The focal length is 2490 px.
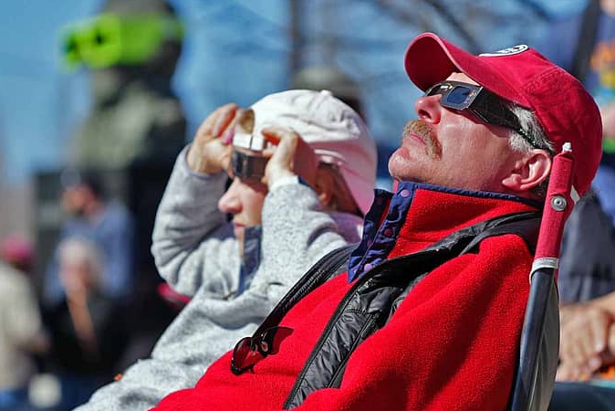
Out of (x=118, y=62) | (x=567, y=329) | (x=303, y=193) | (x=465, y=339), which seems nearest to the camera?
(x=465, y=339)

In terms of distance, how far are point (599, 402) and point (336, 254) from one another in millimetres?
1106

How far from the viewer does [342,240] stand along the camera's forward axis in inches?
241

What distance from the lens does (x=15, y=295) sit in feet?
66.1

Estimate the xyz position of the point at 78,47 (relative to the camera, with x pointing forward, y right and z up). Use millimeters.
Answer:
(26188, -2404, 1665)

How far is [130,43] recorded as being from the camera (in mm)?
25073

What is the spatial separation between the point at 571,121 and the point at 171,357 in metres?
1.71

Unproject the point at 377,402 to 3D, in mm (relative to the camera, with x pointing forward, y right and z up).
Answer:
(4329, 121, -341)

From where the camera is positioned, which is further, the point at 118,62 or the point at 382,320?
the point at 118,62

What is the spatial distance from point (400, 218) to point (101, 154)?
64.9 ft

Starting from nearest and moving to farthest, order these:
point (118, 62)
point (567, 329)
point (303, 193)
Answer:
point (303, 193) → point (567, 329) → point (118, 62)

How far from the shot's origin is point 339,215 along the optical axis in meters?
6.55

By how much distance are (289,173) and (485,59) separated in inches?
43.9

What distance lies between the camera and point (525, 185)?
199 inches

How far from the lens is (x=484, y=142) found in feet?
16.6

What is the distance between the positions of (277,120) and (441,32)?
753cm

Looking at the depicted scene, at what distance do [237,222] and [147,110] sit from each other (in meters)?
17.5

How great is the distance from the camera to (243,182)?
265 inches

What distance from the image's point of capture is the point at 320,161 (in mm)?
6577

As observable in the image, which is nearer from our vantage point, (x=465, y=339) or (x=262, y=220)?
(x=465, y=339)

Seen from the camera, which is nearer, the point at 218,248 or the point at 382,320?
the point at 382,320

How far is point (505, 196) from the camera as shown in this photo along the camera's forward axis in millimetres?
5005

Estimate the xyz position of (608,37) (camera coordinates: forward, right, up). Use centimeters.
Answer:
(979, 118, 66)
